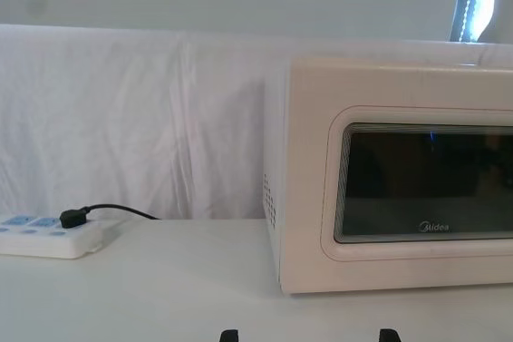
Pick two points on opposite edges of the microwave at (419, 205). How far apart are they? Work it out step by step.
True size ≈ 23.5 cm
Endpoints: (419, 65), (419, 287)
Size in the image = 287 − 65 = 222 px
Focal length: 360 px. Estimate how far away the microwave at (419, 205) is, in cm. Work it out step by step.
Distance from the camera = focal length × true size / size in the image = 360 × 23.5 / 222 = 38.1 cm
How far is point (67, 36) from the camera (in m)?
0.571
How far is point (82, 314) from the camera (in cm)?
36.9
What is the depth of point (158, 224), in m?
0.603
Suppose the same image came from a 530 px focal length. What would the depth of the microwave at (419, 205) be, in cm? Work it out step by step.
Distance from the camera = focal length × true size / size in the image = 530 × 23.5 / 222 = 56.1 cm
